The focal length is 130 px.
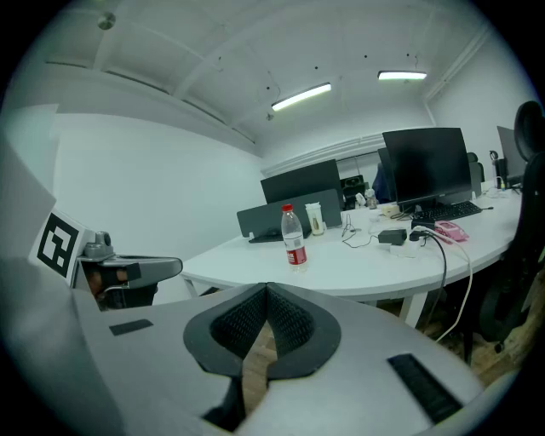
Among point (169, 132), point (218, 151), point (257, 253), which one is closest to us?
point (257, 253)

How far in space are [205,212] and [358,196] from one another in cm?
192.8

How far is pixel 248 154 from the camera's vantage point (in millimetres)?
2978

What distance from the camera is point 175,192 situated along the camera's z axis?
1376 mm

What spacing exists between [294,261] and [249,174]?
9.169 feet

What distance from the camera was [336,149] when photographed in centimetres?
266.7

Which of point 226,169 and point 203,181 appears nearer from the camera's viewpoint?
point 203,181

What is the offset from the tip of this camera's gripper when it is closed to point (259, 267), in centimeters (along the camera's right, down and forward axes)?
(-4.1, 14.4, 41.1)

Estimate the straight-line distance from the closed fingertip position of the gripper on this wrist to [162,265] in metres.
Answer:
0.12

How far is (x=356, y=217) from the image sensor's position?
885mm

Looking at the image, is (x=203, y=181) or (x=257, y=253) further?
(x=203, y=181)

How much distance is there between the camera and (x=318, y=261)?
442 mm

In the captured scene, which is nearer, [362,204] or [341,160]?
[362,204]

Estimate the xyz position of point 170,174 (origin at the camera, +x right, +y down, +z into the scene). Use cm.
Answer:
(-124.9, -56.7, 132.8)

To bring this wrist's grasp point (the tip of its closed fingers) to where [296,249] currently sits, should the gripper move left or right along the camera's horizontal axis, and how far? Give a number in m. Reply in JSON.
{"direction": "right", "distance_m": 0.086}

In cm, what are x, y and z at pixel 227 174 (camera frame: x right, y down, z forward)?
(-79.5, -83.8, 224.7)

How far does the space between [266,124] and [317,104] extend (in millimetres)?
1416

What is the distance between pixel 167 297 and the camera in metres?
1.04

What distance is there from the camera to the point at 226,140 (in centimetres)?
239.9

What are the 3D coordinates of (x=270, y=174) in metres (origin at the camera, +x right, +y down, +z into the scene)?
(-0.015, -1.280, 3.525)

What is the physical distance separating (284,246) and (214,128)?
2704mm

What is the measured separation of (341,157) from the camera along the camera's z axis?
280.2 cm

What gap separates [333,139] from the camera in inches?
104.75

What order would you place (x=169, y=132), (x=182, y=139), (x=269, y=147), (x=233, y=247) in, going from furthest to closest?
(x=269, y=147), (x=182, y=139), (x=169, y=132), (x=233, y=247)

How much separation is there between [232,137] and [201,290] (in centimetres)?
302.4

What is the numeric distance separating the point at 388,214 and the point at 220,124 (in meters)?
3.09

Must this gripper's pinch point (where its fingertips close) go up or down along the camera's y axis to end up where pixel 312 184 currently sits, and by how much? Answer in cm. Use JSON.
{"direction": "up", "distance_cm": 31.6}
